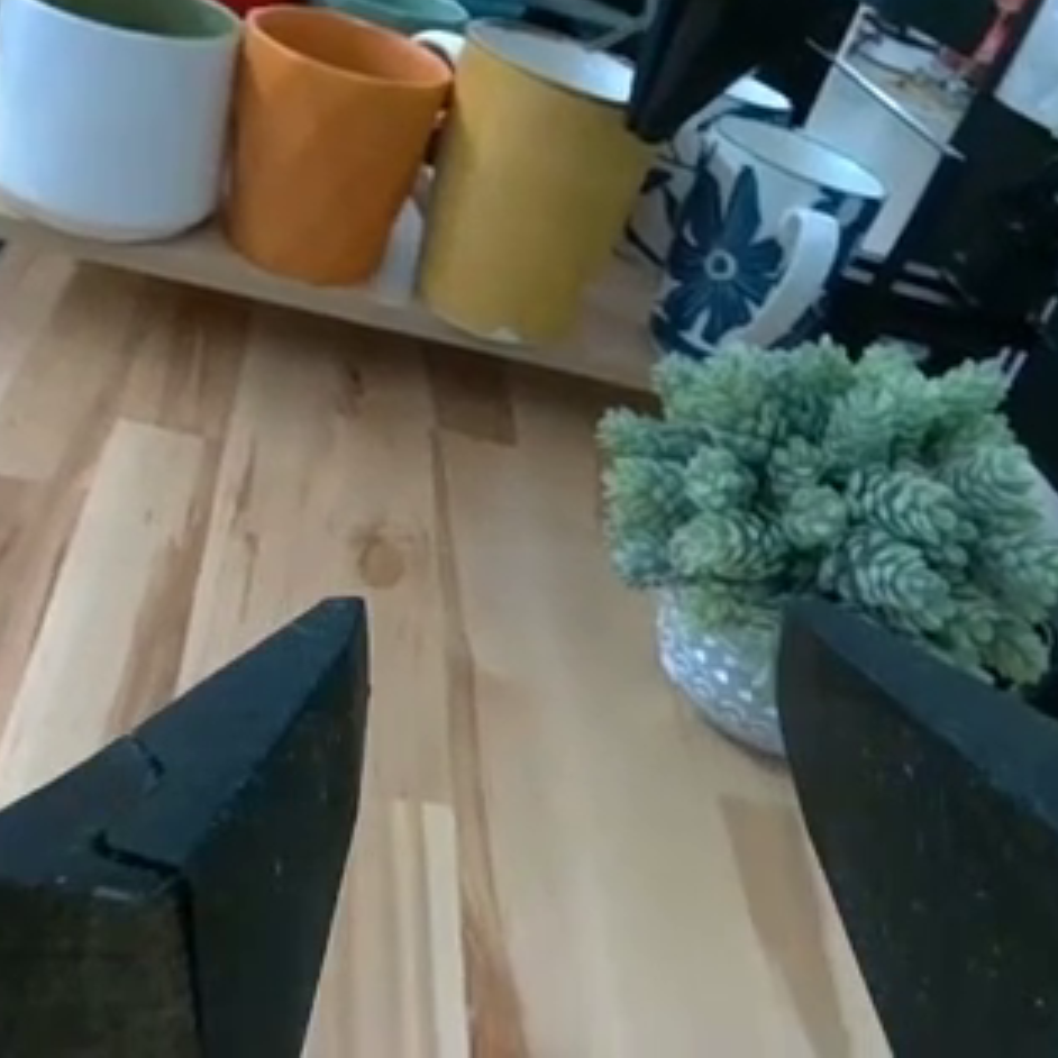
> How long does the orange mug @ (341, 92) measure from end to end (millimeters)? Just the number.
123
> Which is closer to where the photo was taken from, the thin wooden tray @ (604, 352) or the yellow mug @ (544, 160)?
yellow mug
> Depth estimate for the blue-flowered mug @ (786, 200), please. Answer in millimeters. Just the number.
472
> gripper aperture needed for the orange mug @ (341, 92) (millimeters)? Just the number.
75
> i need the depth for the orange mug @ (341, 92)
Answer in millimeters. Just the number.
431
